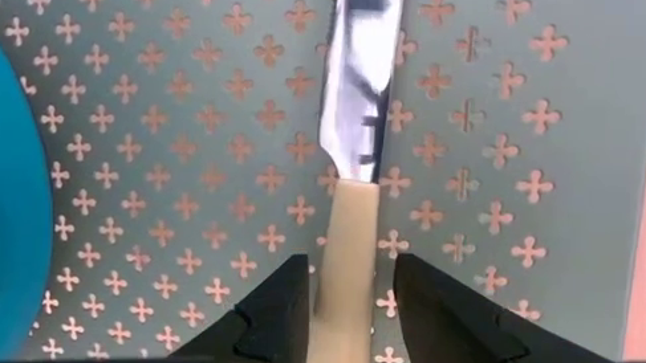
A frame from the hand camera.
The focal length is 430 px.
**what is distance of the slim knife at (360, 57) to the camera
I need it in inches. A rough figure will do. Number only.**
4

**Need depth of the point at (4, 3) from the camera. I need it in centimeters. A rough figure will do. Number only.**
11

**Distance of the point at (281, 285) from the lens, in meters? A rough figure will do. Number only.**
0.08

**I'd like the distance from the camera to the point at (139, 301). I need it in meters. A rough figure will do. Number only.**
0.11

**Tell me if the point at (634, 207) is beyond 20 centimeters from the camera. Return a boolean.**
false

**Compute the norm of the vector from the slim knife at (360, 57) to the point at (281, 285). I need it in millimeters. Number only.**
51

